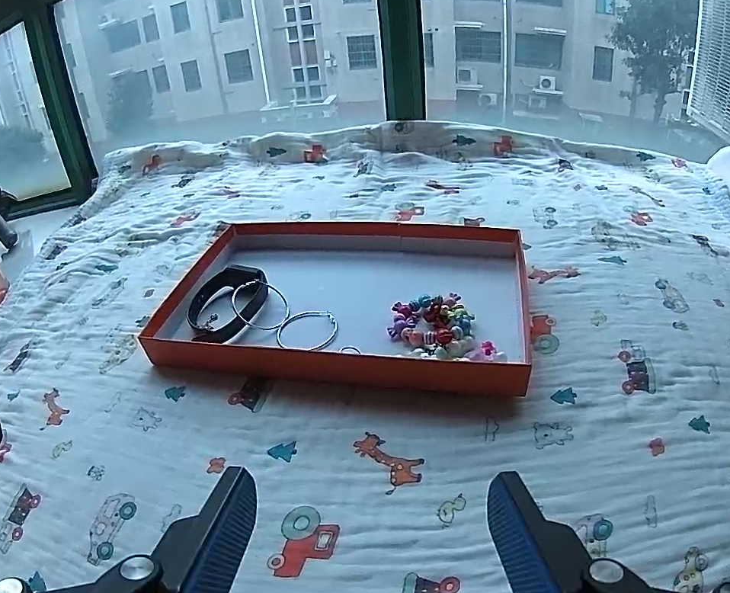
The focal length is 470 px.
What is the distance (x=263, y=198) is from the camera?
593mm

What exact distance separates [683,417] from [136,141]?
0.88 m

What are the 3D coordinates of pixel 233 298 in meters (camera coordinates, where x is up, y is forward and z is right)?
(0.000, 0.424, -0.122)

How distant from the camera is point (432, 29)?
0.59 metres

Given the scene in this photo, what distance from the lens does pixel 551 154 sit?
62.8 centimetres

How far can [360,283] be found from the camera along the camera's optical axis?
42.4 cm

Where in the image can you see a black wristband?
(220,312)

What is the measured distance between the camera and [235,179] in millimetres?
648

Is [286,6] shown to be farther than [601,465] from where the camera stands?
Yes

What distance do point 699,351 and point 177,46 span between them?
804 mm

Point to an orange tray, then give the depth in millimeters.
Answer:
[337,369], 316 millimeters

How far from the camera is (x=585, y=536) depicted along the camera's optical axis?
0.701 feet

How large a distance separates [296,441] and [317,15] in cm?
59.7

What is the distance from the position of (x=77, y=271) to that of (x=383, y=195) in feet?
1.29

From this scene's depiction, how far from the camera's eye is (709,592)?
16.6 cm

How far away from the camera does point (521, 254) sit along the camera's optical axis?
1.287 ft

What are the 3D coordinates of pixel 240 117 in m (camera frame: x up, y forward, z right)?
(0.296, 0.710, -0.201)

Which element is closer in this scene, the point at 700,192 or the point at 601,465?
the point at 601,465

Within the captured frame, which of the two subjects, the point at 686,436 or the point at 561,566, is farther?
the point at 686,436
